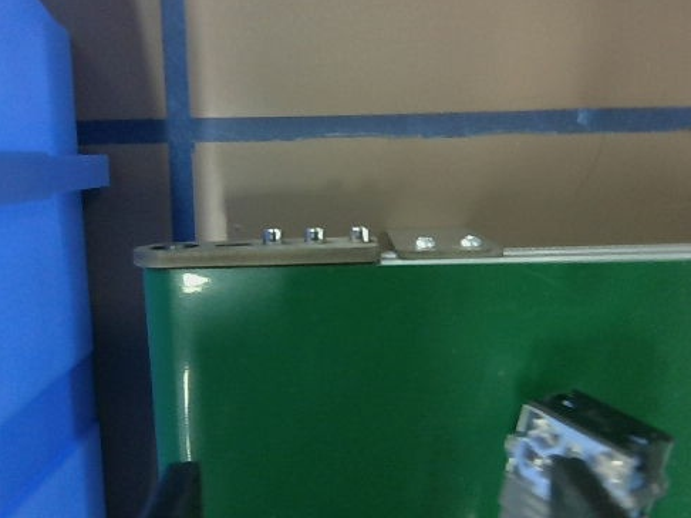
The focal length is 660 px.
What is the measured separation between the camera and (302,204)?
0.914 feet

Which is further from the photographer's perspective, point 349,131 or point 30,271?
point 349,131

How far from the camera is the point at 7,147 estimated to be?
0.672 feet

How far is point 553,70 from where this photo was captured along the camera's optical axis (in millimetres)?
269

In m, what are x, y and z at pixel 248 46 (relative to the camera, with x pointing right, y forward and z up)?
(-0.040, 0.269, 0.088)

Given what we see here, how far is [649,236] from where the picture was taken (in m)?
0.278

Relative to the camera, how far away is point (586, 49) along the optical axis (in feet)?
0.877

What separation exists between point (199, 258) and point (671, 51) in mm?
203

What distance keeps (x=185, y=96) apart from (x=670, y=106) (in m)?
0.198

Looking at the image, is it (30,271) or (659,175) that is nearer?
(30,271)

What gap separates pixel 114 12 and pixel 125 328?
133 millimetres

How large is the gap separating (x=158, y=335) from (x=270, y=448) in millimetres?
53

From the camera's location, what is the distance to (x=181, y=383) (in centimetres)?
21.6

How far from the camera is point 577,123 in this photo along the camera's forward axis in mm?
272

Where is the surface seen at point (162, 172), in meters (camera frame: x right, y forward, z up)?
(-0.078, 0.277, 0.037)

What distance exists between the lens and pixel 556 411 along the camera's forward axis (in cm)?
20.8

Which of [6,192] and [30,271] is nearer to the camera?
[6,192]

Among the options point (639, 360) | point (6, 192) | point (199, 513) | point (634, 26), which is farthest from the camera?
point (634, 26)

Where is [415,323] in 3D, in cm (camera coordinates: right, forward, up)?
(2.2, 21.2, -2.1)

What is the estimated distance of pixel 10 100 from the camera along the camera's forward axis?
0.206 metres

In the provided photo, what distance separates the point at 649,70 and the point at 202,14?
0.598ft

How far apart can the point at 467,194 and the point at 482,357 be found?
87 mm

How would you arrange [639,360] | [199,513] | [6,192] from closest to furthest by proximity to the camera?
[199,513] < [6,192] < [639,360]
